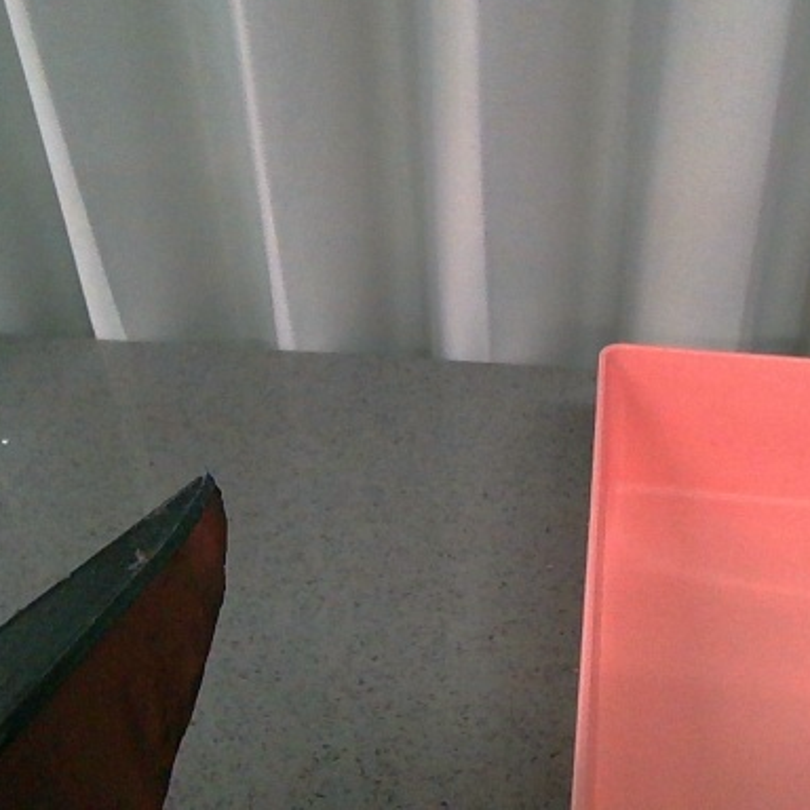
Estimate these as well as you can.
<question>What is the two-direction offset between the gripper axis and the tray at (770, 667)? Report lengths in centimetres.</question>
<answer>13.1 centimetres to the right, 29.4 centimetres down.</answer>
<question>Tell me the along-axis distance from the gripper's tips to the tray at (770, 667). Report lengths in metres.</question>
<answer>0.199 metres.</answer>
